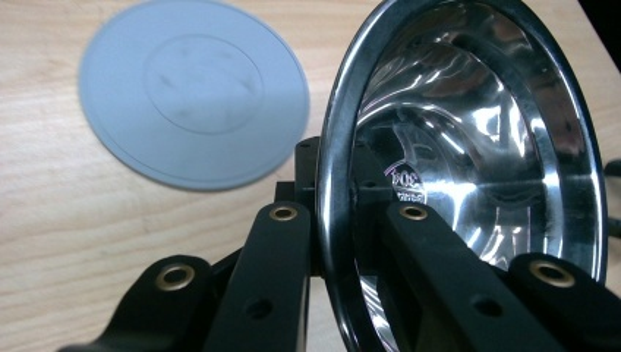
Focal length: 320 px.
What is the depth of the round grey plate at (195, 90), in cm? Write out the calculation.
True size ≈ 15.6 cm
Edge pixels: (81, 95), (308, 95)
Size in pixels = 308 − 81 = 227 px
Depth = focal length × true size / size in pixels = 320 × 15.6 / 227 = 22.0 cm
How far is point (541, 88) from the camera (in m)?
0.160
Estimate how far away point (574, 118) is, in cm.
15.6
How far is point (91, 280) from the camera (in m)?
0.177
